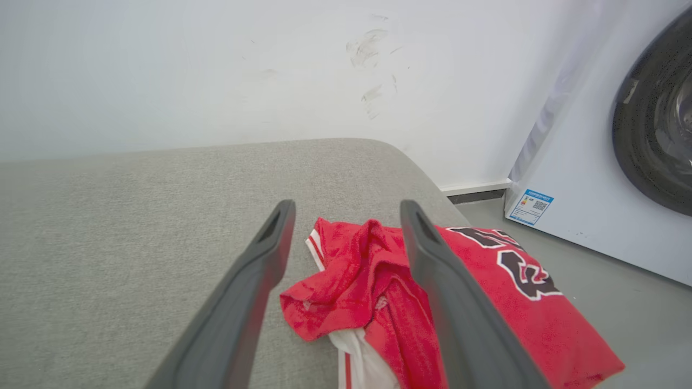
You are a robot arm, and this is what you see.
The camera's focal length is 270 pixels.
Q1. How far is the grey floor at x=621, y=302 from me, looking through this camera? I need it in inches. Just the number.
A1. 25.2

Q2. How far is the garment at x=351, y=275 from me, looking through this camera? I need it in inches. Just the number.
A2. 7.1

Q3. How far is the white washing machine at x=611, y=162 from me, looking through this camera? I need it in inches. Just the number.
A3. 23.4

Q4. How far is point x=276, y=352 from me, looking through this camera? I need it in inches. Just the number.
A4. 6.7

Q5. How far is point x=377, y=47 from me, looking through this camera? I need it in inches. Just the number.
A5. 20.2

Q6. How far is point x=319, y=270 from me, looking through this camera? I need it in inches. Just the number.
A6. 8.7

